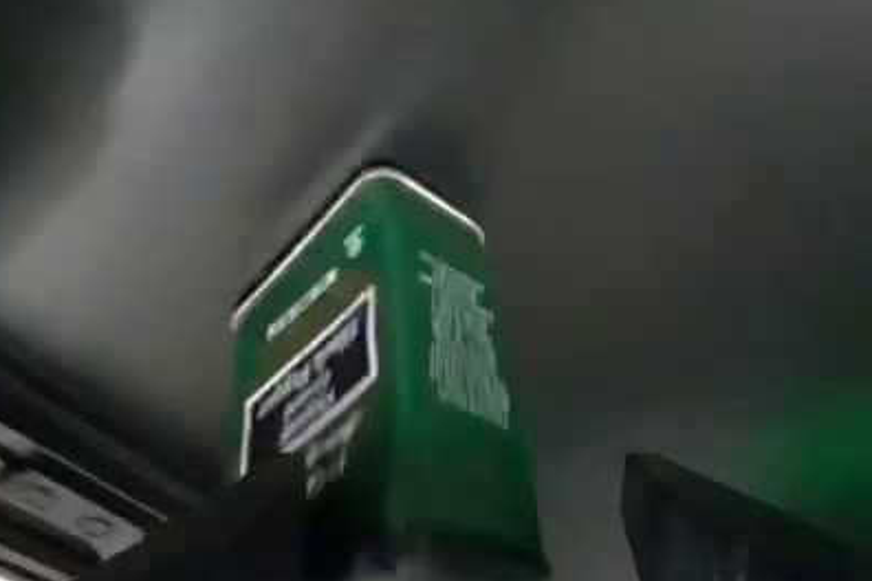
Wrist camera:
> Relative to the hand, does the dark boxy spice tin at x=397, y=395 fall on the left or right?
left
